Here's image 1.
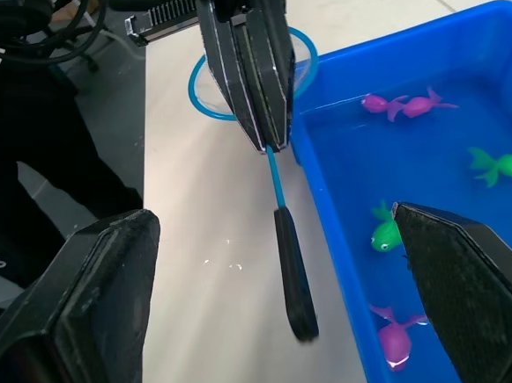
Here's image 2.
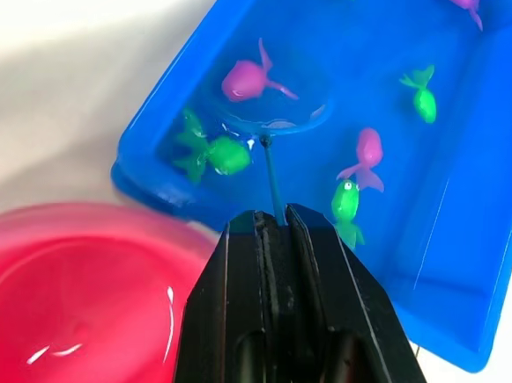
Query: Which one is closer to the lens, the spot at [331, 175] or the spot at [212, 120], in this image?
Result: spot at [212, 120]
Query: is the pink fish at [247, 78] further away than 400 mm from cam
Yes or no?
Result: no
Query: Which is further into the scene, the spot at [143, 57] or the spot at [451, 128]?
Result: spot at [451, 128]
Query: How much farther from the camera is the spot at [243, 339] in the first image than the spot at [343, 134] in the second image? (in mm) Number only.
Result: 34
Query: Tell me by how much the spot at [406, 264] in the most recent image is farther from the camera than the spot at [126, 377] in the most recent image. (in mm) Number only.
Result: 55
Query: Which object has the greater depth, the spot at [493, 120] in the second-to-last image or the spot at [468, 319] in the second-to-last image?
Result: spot at [493, 120] in the second-to-last image
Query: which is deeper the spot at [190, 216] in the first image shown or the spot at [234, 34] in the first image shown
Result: spot at [190, 216] in the first image shown
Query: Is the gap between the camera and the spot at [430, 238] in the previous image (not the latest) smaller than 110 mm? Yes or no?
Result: yes
